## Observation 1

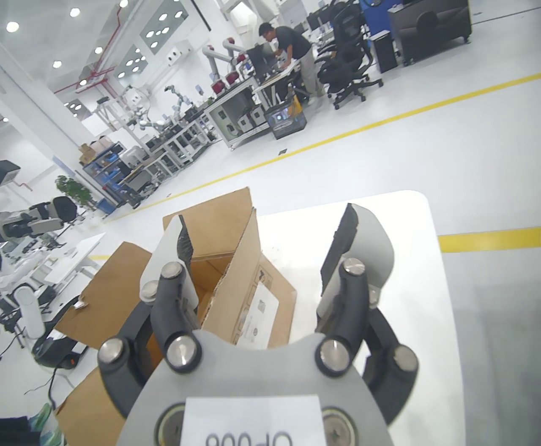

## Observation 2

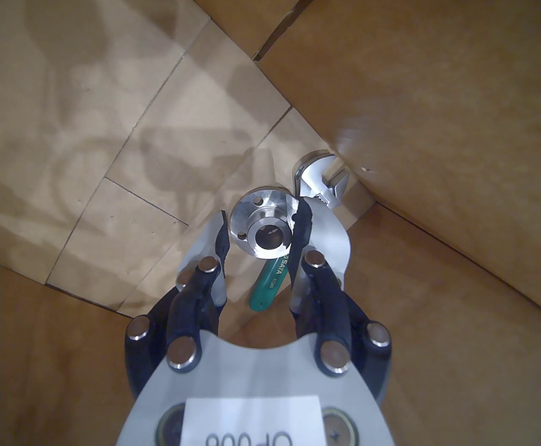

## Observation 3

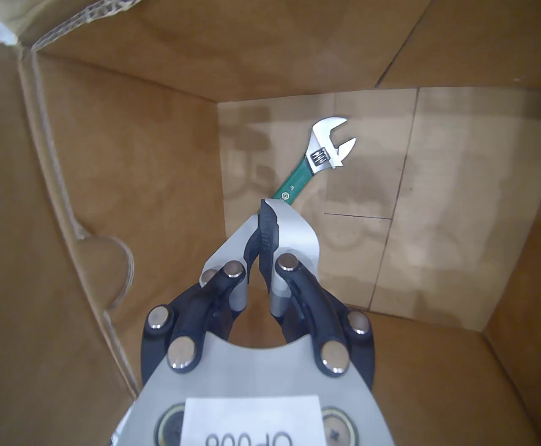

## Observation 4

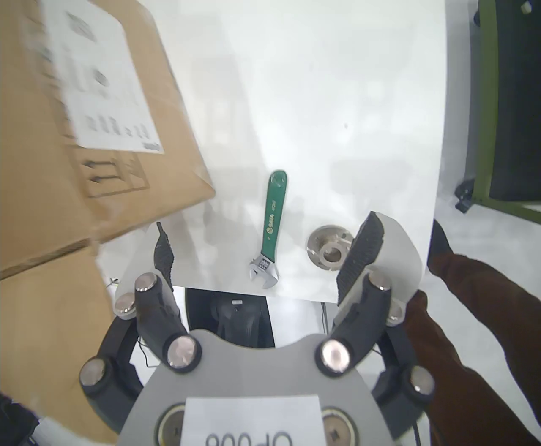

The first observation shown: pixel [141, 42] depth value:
16 ft
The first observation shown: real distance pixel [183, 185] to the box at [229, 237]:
12 ft
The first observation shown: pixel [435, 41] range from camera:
7 ft
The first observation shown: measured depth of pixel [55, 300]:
11 ft
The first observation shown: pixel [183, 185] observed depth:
13 ft
